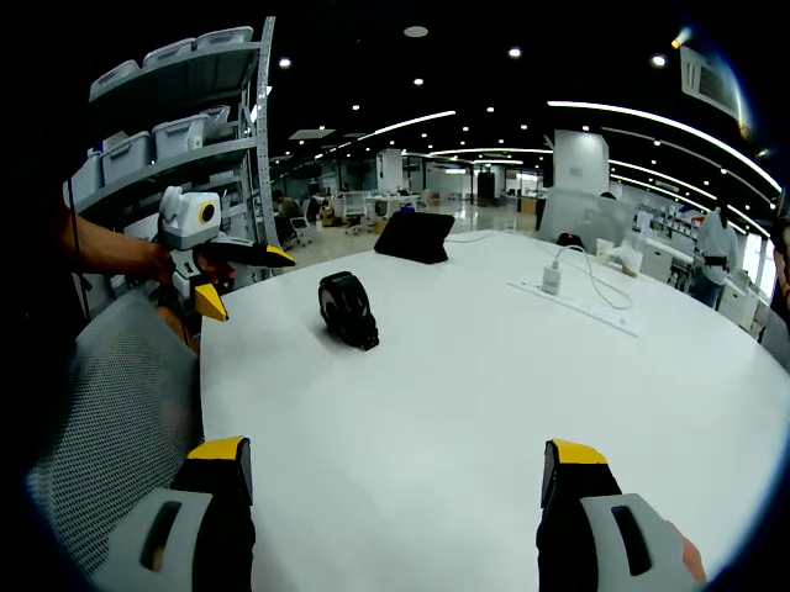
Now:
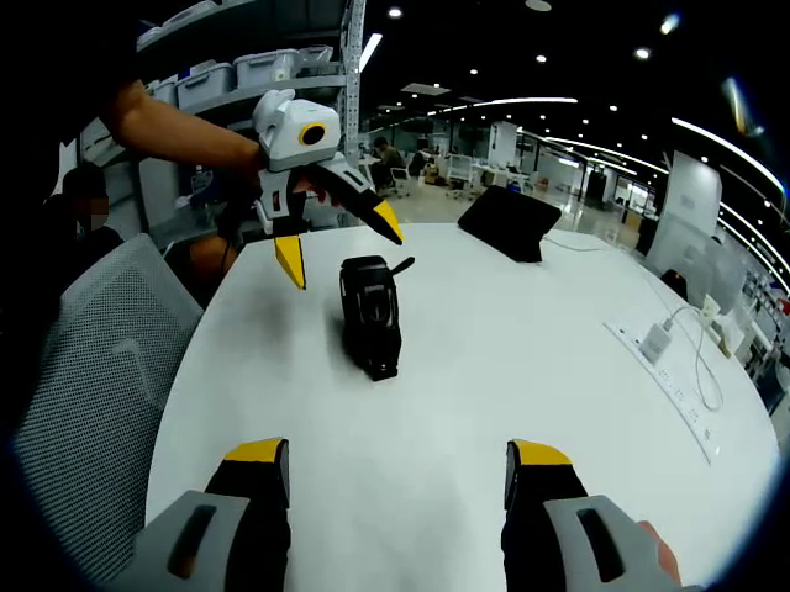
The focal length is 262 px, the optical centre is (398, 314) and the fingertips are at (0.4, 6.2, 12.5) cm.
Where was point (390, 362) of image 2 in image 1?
[373, 335]
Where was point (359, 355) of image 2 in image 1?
[350, 337]
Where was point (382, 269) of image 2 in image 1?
[350, 276]
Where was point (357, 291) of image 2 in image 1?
[340, 292]
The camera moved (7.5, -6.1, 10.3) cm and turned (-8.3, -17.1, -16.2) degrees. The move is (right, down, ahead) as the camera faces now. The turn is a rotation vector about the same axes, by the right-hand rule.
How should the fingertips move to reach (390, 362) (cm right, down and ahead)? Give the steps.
Same point in image 1: (373, 335)
Lens distortion: small
Without the rotation = (373, 335) rotated by (8.3, 17.1, 16.2) degrees = (452, 301)
Disparity in x = 452 − 390 = 62 px
Pixels from centre = 452 − 398 = 54 px
Depth = (focal length × move right − pixels from centre × move ahead) / disparity = (262 × 7.5 − 54 × 10.3) / 62 = (1965 − 556.2) / 62 = 1408.8 / 62 = 22.7 cm
Right of the camera = (x − centre x) × depth / focal length = (390 − 398) × 22.7 / 262 = -0.7 cm
Down from the camera = (y − centre y) × depth / focal length = (362 − 314) × 22.7 / 262 = 4.2 cm
Offset = (right, down, depth) − fingertips = (-0.7, 4.2, 22.7) − (0.4, 6.2, 12.5) = (-1.1, -2.0, 10.2) cm
Between the fingers? no
